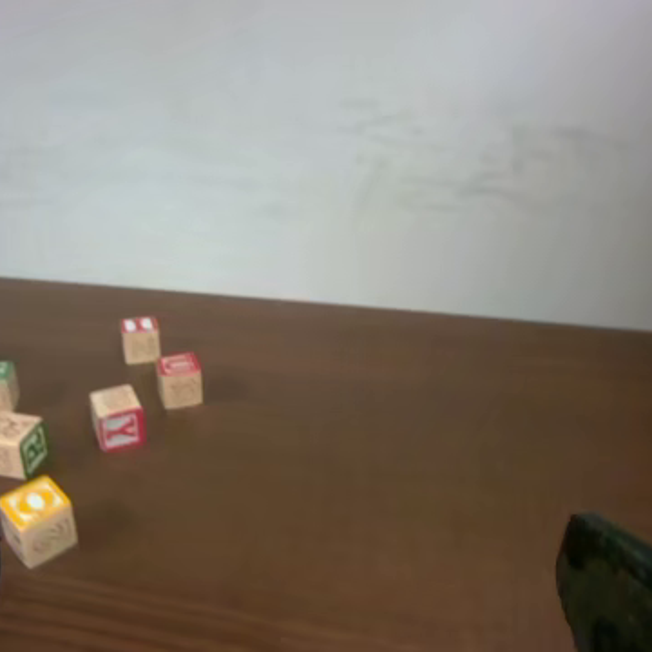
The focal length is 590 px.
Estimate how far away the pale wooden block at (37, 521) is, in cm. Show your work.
Real size ~ 4.2 cm
Opposite edges: (20, 487), (54, 555)
Apparent size = sqrt((54 - 20)**2 + (555 - 487)**2) = 76 px
Depth = focal length * real size / apparent size = 590 * 4.2 / 76 = 32.6 cm
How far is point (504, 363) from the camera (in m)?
0.54
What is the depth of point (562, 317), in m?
0.62
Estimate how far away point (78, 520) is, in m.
0.35
